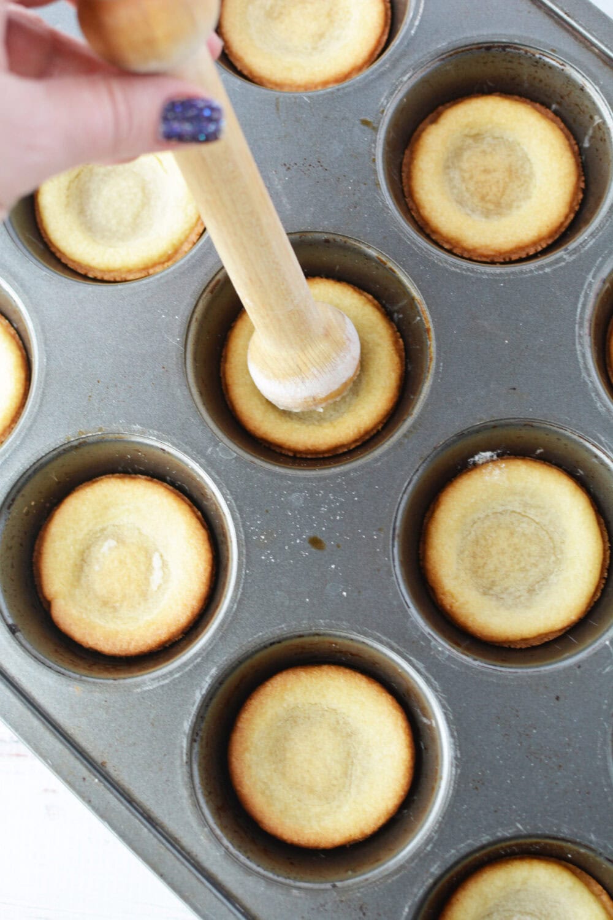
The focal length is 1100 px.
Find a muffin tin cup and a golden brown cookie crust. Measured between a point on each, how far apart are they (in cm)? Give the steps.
Muffin tin cup: pixel (337, 857), depth ~ 30.6 cm
Golden brown cookie crust: pixel (322, 756), depth ~ 31.1 cm
Gap in the image plane ~ 2.7 cm
Depth gap = 31.1 - 30.6 = 0.5 cm
Straight-line distance = sqrt(gap in the image plane**2 + depth gap**2) = sqrt(2.7**2 + 0.5**2) = 2.7 cm
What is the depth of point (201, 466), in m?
0.310
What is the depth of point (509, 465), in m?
0.319
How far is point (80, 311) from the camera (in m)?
0.321
